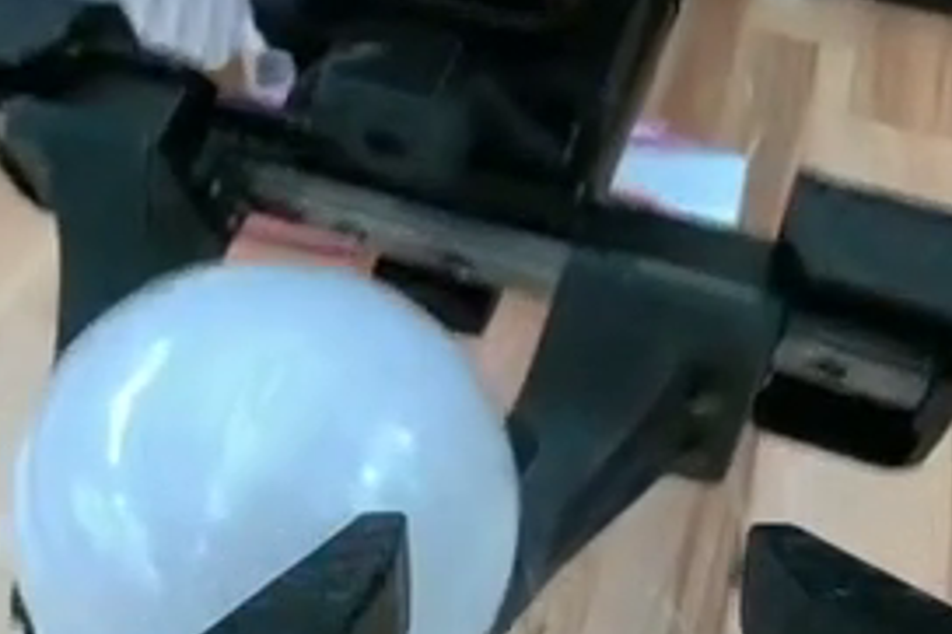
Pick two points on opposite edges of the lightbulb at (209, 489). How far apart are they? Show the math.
Physical size ~ 6.5 cm
Opposite edges: (15, 488), (519, 493)
Apparent size = sqrt((519 - 15)**2 + (493 - 488)**2) = 504 px
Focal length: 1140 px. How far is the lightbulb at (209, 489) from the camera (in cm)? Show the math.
Depth = focal length * physical size / apparent size = 1140 * 6.5 / 504 = 14.7 cm
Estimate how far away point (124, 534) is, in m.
0.135
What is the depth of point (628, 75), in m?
0.192
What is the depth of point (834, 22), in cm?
45.0
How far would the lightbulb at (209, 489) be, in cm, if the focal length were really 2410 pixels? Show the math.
Depth = focal length * physical size / apparent size = 2410 * 6.5 / 504 = 31.1 cm
